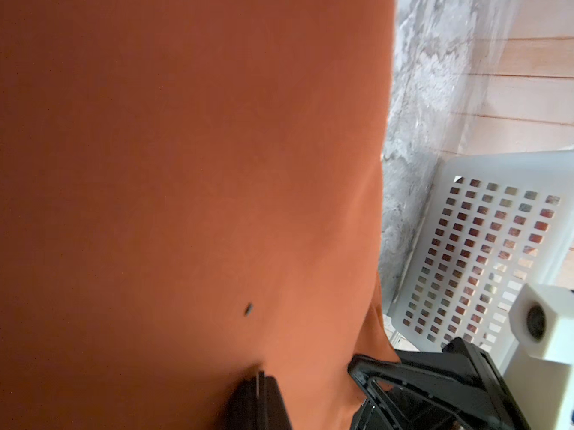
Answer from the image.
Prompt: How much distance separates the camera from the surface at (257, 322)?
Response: 9 cm

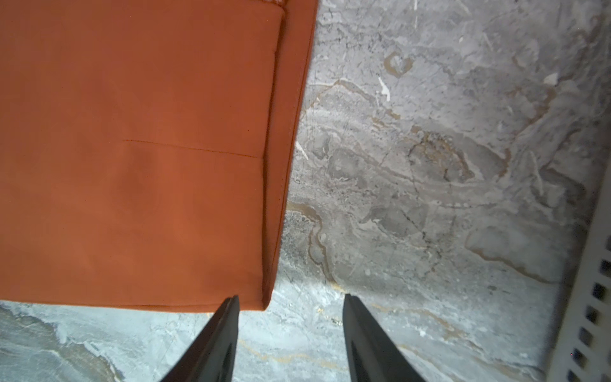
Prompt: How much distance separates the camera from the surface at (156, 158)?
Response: 13 cm

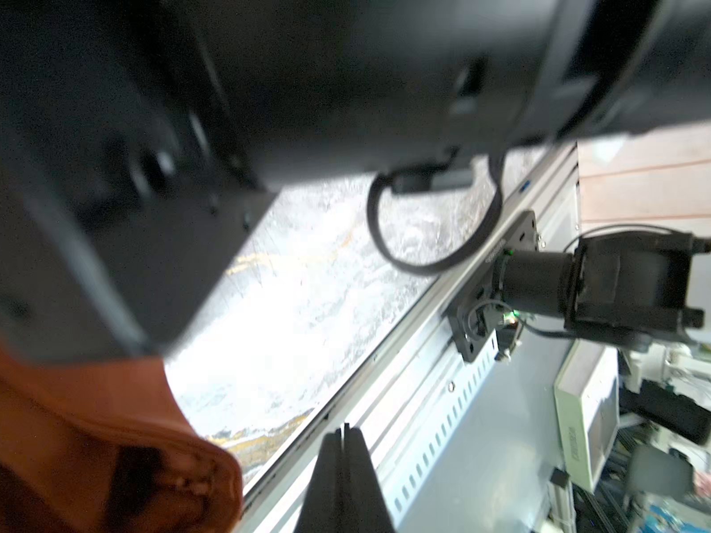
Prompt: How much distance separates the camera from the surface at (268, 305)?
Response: 16 cm

